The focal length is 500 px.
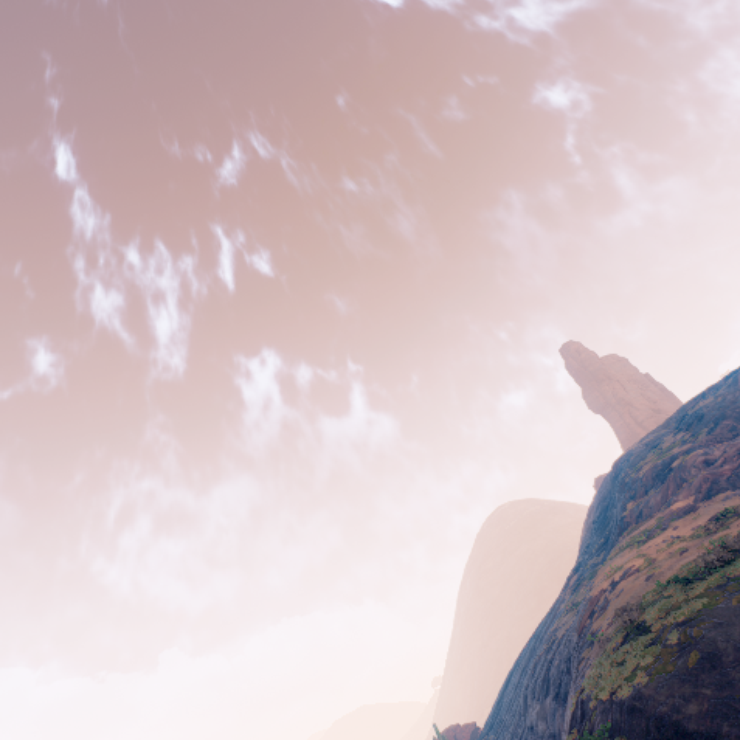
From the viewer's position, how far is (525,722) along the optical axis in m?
39.4

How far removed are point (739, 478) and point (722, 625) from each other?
25.9 metres

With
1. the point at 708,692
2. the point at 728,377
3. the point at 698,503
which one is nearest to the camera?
the point at 708,692

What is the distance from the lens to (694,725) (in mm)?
13156

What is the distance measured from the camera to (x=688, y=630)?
1607cm

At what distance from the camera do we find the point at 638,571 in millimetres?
28307

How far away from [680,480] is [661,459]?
24.2ft

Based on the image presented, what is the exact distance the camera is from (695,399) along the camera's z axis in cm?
6149

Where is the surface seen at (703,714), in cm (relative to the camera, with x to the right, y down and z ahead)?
(869, 895, 1325)

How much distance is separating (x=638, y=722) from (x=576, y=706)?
463 centimetres

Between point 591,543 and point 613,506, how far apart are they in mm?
5081

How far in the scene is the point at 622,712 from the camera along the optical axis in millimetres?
15168

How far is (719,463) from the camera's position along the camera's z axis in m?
39.4

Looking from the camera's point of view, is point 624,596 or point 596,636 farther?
point 624,596

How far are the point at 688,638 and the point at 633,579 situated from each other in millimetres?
12449

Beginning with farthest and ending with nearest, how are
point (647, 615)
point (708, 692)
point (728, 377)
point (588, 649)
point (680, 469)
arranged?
point (728, 377), point (680, 469), point (588, 649), point (647, 615), point (708, 692)

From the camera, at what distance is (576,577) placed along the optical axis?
5431 cm

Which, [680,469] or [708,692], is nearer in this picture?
[708,692]

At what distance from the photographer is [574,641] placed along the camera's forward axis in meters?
29.0

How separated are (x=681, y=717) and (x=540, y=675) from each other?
2687 centimetres

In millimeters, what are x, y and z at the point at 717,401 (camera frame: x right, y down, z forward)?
(36550, 3203, 52370)

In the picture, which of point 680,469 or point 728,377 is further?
point 728,377

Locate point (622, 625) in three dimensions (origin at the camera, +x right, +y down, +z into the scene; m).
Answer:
(9.94, 10.03, 19.86)
